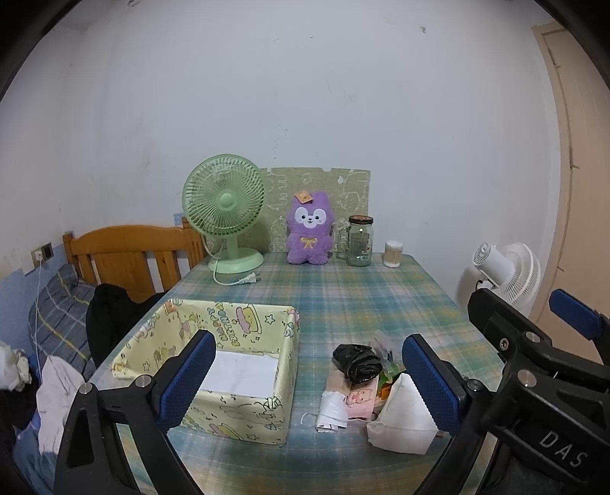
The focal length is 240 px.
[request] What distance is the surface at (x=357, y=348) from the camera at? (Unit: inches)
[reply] 12.3
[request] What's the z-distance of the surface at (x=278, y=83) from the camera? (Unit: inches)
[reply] 22.5
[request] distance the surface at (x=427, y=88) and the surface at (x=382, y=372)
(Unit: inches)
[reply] 33.8
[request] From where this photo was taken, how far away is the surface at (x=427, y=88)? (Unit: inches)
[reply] 21.8
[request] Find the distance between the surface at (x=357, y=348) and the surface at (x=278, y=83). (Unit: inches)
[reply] 29.9
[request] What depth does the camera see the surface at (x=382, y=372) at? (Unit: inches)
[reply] 10.9
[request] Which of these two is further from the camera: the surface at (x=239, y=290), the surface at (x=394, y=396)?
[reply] surface at (x=239, y=290)
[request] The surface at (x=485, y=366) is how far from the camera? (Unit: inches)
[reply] 11.1
